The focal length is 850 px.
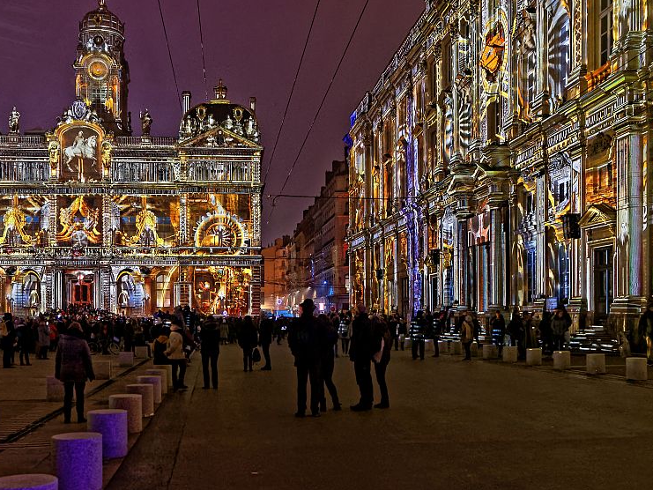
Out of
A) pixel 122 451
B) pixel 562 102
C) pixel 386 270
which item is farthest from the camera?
pixel 386 270

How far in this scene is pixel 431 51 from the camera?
45.8 metres

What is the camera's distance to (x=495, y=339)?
30806 mm

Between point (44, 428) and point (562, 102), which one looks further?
point (562, 102)

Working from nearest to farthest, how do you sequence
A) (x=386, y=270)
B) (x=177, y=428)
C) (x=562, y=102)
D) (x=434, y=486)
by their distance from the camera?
1. (x=434, y=486)
2. (x=177, y=428)
3. (x=562, y=102)
4. (x=386, y=270)

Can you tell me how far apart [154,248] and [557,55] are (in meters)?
50.4

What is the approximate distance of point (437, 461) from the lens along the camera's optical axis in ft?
29.3

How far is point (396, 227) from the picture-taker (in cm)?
5413

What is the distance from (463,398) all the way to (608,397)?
2423mm

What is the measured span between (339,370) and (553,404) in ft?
33.8

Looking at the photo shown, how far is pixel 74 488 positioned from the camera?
743 centimetres

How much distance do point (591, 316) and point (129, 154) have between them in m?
55.4

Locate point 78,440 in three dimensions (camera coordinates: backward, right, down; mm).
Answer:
(-7542, -2242, 1769)

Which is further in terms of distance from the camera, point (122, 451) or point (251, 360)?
point (251, 360)

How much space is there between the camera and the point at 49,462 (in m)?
9.06

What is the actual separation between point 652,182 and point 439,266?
19903 mm

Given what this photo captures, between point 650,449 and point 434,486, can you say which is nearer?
point 434,486

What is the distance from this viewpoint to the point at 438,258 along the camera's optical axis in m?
44.4

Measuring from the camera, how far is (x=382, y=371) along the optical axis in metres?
14.4

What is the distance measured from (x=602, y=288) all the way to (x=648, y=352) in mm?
6921

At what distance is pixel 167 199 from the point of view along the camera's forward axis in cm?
7562

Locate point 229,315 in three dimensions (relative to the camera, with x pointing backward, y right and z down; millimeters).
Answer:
(-65489, -7522, 5503)

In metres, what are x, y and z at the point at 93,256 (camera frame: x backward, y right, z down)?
(-73.60, -20.46, 0.96)
